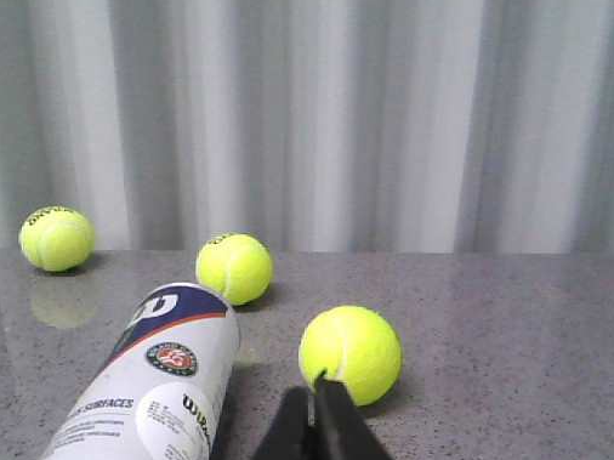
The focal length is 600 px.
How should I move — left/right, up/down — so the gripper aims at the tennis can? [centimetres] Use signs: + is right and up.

-7.7, -8.6

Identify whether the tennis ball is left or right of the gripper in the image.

right

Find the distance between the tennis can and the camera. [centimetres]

25.0

